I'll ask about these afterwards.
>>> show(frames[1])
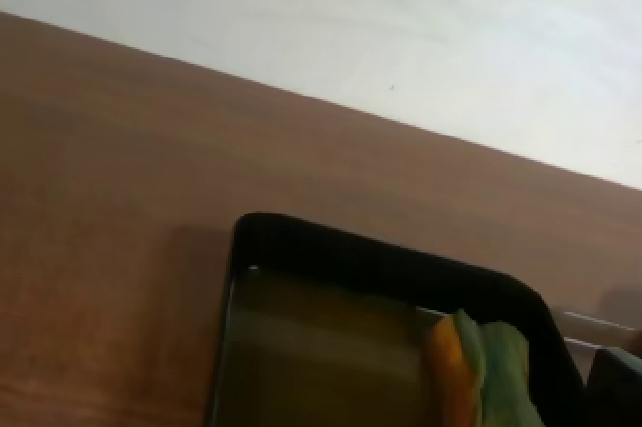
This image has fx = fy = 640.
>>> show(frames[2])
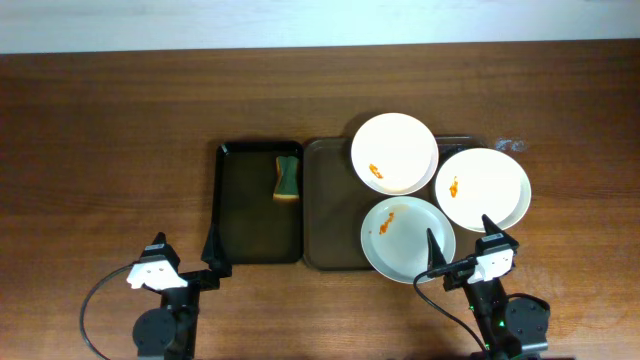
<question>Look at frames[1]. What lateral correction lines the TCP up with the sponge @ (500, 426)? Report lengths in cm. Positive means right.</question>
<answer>+10.5</answer>
